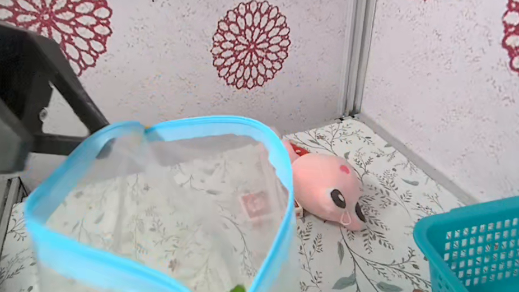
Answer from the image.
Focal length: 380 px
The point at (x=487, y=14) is 24.6 centimetres above the work surface.
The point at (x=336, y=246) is 0.0 centimetres above the work surface.
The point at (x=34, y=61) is 34.8 centimetres above the work surface.
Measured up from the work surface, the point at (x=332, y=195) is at 7.7 centimetres.
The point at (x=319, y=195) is 6.9 centimetres above the work surface.
